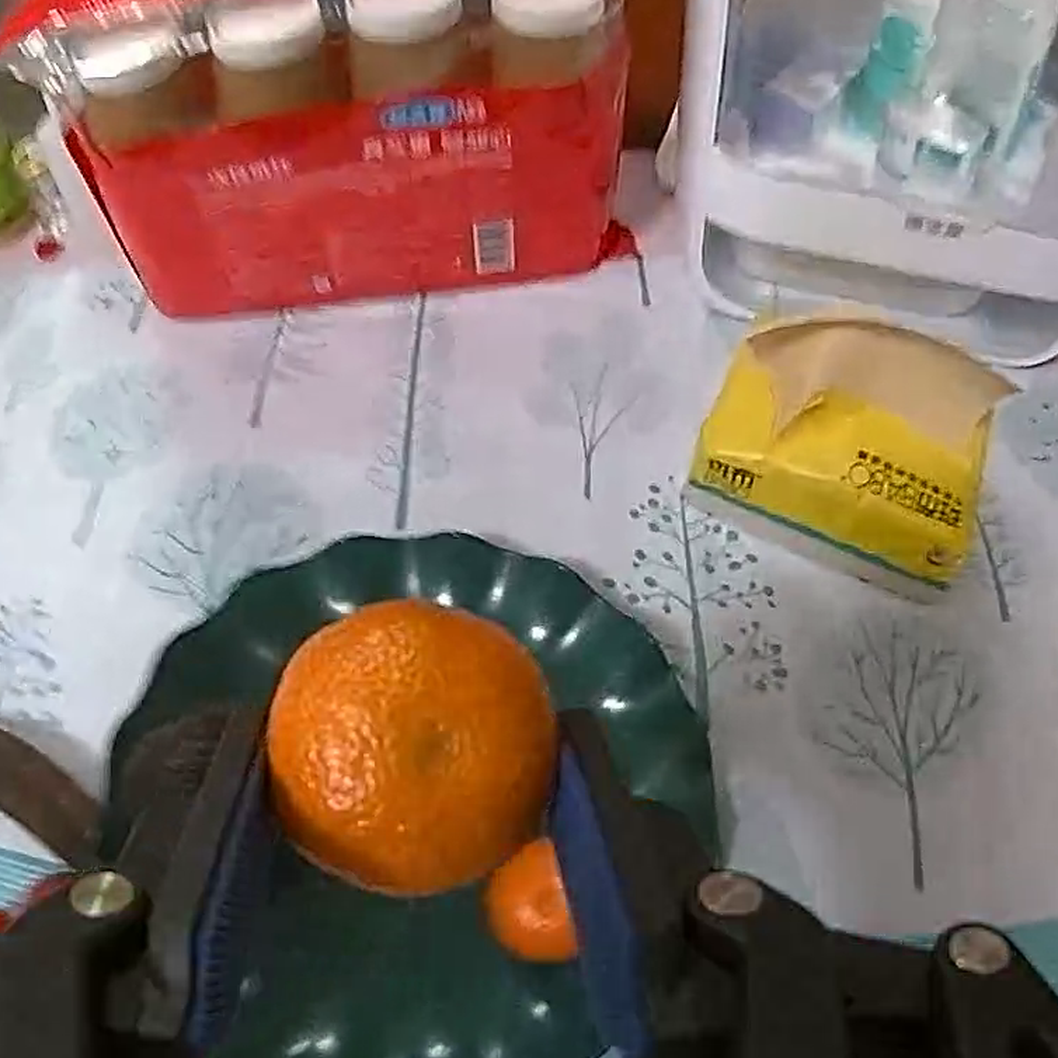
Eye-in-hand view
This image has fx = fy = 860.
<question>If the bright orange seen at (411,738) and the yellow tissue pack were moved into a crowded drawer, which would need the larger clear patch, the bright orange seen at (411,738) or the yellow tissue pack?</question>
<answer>The yellow tissue pack</answer>
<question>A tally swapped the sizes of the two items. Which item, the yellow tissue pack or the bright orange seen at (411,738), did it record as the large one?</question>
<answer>The bright orange</answer>
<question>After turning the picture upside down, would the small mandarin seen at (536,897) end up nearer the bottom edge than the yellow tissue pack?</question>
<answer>No</answer>
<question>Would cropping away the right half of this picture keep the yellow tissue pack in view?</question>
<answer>No</answer>
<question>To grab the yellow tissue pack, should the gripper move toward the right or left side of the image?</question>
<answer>Right</answer>
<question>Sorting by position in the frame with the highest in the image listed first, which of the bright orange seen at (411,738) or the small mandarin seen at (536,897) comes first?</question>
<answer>The bright orange</answer>
